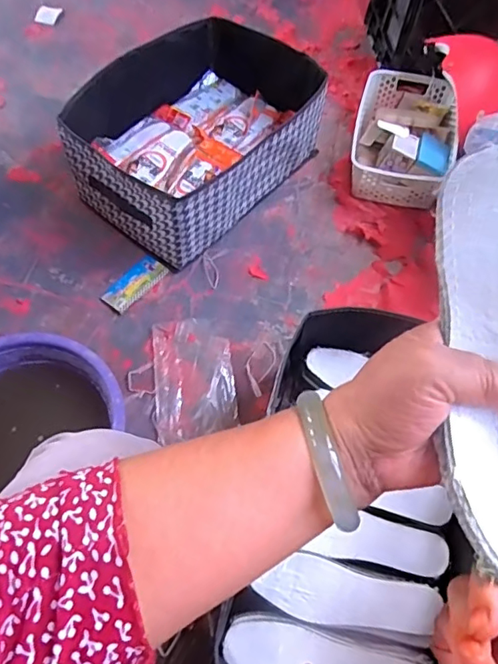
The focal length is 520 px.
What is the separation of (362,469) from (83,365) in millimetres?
606

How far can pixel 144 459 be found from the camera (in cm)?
27.5

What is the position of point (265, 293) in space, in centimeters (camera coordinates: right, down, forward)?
(3.0, -7.0, 95.1)

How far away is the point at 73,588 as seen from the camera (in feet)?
0.76

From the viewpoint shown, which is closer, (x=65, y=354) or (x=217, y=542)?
(x=217, y=542)

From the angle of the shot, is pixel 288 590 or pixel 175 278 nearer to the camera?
pixel 288 590

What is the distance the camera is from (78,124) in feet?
3.08

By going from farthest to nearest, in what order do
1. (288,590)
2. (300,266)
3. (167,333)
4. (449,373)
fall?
(300,266) → (167,333) → (288,590) → (449,373)

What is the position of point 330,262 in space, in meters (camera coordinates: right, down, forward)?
(0.155, -0.132, 0.995)

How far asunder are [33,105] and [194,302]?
2.085ft

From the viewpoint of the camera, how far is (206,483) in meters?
0.26

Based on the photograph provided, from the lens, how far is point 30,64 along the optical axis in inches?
47.44

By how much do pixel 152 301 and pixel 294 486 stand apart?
27.97 inches

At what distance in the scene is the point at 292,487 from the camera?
0.842 feet

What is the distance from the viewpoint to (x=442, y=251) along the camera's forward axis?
256mm

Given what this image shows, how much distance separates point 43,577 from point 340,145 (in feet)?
3.57

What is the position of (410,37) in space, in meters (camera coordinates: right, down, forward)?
(0.340, -0.617, 1.099)

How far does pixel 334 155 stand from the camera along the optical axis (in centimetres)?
113.3

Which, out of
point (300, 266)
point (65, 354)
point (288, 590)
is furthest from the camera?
point (300, 266)

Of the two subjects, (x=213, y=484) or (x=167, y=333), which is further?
(x=167, y=333)

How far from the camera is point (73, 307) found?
93.0 cm

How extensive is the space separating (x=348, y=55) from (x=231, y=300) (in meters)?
0.79

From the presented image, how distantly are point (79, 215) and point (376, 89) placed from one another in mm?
696
